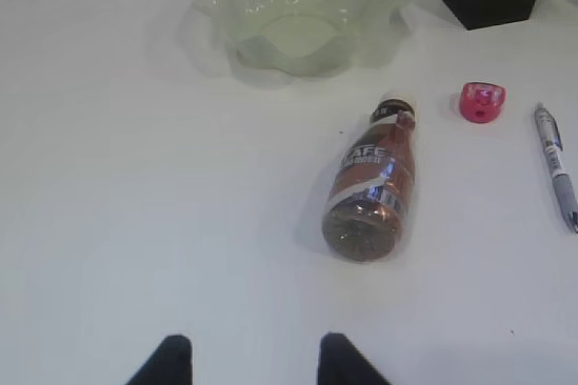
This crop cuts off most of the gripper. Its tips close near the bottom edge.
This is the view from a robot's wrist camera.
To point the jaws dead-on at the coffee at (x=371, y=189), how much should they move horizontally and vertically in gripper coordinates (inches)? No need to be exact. It's 3 in to the right and 1 in down in the gripper's frame.
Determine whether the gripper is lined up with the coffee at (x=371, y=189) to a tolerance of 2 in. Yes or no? No.
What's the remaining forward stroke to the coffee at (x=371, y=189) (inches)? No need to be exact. 10 in from the fingertips.
